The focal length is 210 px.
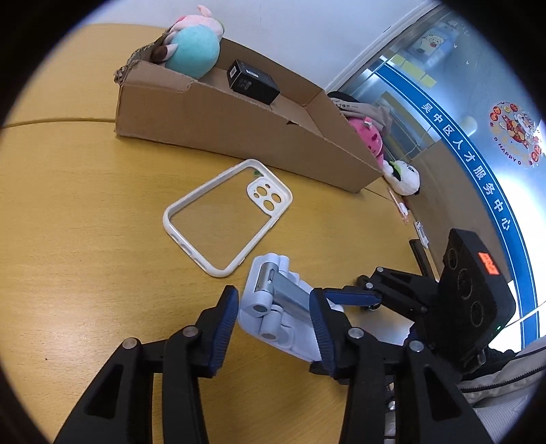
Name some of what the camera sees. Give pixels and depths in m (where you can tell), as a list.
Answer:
- teal plush toy (193, 51)
- cardboard box (239, 120): 0.182 m
- white phone case (229, 217): 0.198 m
- pink plush (370, 137): 0.567 m
- white plush (404, 178): 0.651 m
- small black box (253, 82): 0.327 m

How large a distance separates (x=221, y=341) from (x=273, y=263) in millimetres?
67

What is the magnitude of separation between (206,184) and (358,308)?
235mm

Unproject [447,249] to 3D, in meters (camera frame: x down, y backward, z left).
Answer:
(0.011, -0.131, -0.144)

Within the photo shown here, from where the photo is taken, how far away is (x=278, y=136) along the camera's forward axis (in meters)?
0.217

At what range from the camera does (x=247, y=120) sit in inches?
7.25

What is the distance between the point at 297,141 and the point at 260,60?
34.3 centimetres

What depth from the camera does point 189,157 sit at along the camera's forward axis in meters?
0.204

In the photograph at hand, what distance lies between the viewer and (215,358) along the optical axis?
7.0 centimetres

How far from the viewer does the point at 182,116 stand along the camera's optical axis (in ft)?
0.522

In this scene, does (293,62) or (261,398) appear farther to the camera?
(293,62)

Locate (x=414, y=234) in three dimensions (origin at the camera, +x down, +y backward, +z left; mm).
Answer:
(-5, -632, -504)

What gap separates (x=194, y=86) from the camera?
131 mm

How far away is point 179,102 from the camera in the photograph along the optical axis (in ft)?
0.469

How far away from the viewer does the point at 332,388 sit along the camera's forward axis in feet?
0.549

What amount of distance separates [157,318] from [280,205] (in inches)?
7.04

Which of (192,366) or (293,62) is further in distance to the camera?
(293,62)

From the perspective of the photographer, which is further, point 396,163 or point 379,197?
point 396,163
